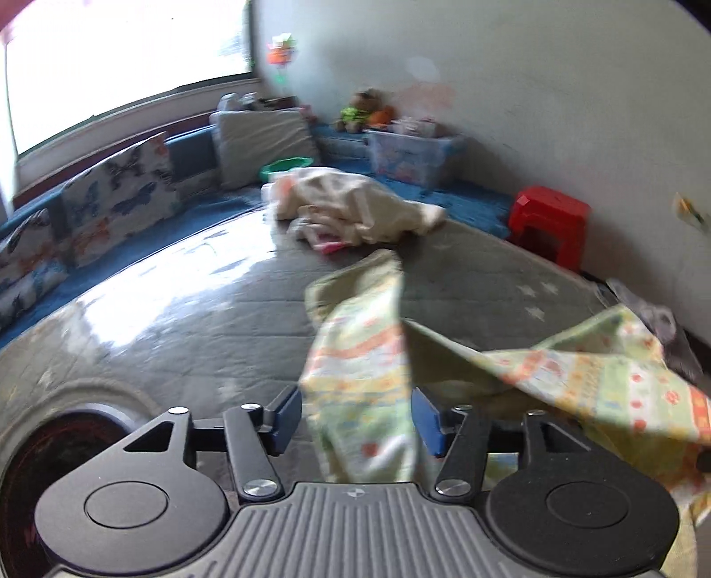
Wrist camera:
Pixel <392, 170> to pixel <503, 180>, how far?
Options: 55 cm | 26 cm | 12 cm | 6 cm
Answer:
55 cm
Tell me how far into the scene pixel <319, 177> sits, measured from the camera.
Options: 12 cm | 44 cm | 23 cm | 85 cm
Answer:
44 cm
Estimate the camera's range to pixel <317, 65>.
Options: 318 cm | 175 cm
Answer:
175 cm
